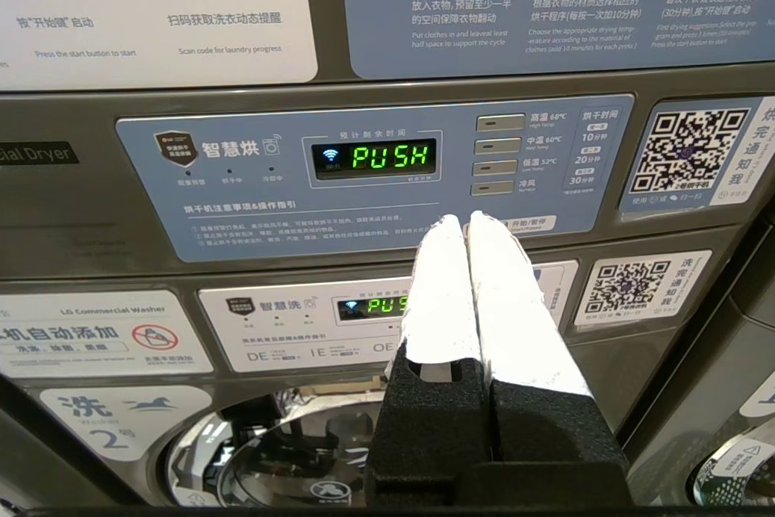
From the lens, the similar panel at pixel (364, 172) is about 11.3 in away.
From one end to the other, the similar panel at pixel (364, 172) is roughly 11.0 in.
